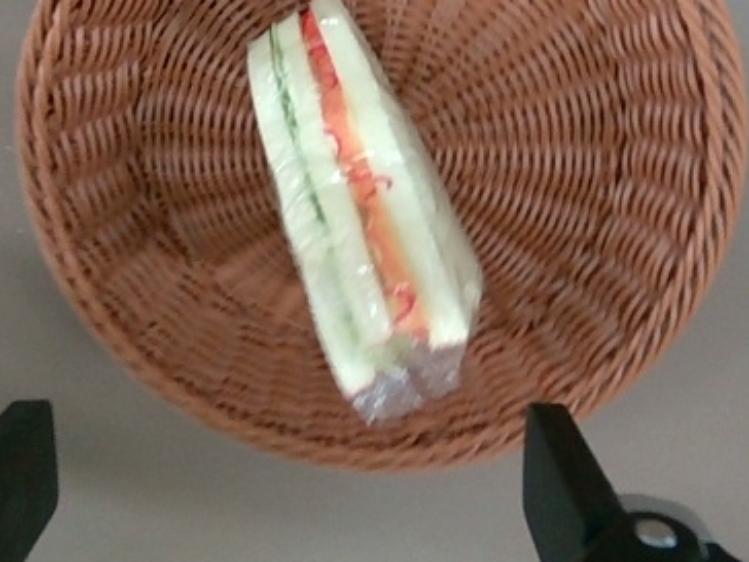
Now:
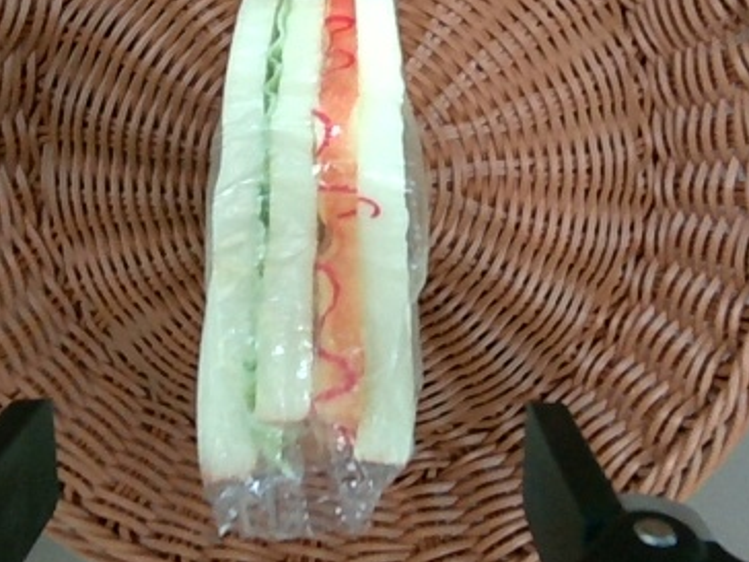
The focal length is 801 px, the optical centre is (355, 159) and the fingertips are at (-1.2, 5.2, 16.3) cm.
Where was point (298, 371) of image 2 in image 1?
[372, 311]
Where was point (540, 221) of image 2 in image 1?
[537, 162]
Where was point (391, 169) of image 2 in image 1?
[389, 150]
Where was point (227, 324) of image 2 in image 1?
[324, 298]
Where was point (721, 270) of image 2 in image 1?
[674, 188]
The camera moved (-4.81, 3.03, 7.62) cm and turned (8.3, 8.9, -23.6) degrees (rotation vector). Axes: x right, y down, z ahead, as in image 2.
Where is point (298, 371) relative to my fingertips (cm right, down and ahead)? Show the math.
In image 1: (372, 311)
Lens distortion: small
Without the rotation = (372, 311) rotated by (-8.3, -8.9, 23.6) degrees = (158, 403)
Shift in x = 158 − 298 = -140 px
Pixels from centre = 158 − 355 = -197 px
Depth = (focal length × move right − pixels from centre × move ahead) / shift = (801 × (-4.81) − (-197) × 7.62) / (-140) = (-3852.81 − (-1501.14)) / (-140) = -2351.67 / (-140) = 16.8 cm
Right of the camera = (x − centre x) × depth / focal length = (298 − 355) × 16.8 / 801 = -1.2 cm
Down from the camera = (y − centre y) × depth / focal length = (371 − 159) × 16.8 / 801 = 4.4 cm
Offset = (right, down, depth) − fingertips = (-1.2, 4.4, 16.8) − (-1.2, 5.2, 16.3) = (0.0, -0.8, 0.5) cm
Is that point where the fingertips would close? maybe
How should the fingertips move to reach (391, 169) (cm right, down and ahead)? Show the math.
In image 1: (389, 150)
Lens distortion: small
Without the rotation = (389, 150) rotated by (-8.3, -8.9, 23.6) degrees = (244, 253)
Shift in x = 244 − 391 = -147 px
Pixels from centre = 244 − 355 = -111 px
Depth = (focal length × move right − pixels from centre × move ahead) / shift = (801 × (-4.81) − (-111) × 7.62) / (-147) = (-3852.81 − (-845.82)) / (-147) = -3006.99 / (-147) = 20.5 cm
Right of the camera = (x − centre x) × depth / focal length = (391 − 355) × 20.5 / 801 = 0.9 cm
Down from the camera = (y − centre y) × depth / focal length = (169 − 159) × 20.5 / 801 = 0.3 cm
Offset = (right, down, depth) − fingertips = (0.9, 0.3, 20.5) − (-1.2, 5.2, 16.3) = (2.1, -4.9, 4.2) cm
Is that point where the fingertips would close? no
